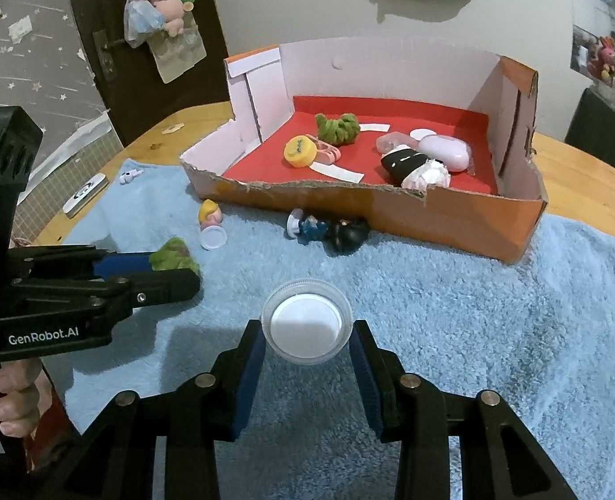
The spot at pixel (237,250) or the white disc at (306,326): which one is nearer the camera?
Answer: Looking at the spot at pixel (237,250) and the white disc at (306,326), what sits nearer the lens is the white disc at (306,326).
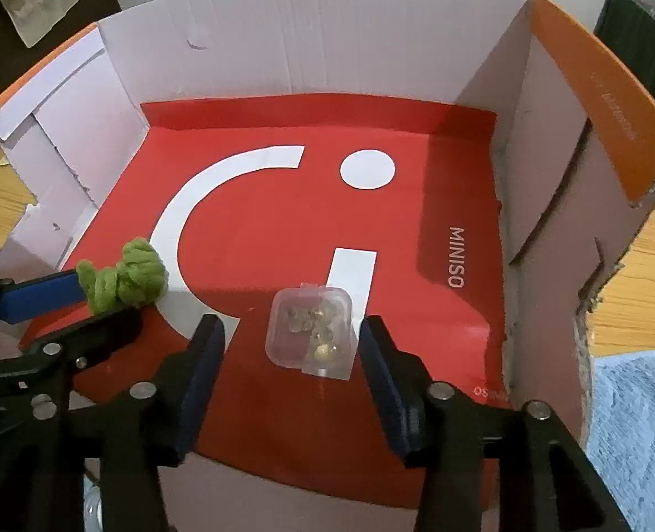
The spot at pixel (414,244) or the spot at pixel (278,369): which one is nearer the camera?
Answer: Looking at the spot at pixel (414,244) and the spot at pixel (278,369), what sits nearer the lens is the spot at pixel (278,369).
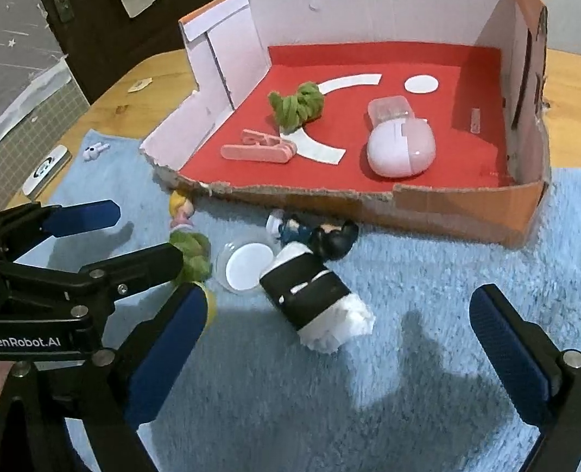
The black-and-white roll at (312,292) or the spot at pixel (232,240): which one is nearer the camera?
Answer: Looking at the black-and-white roll at (312,292) and the spot at pixel (232,240), what sits nearer the lens is the black-and-white roll at (312,292).
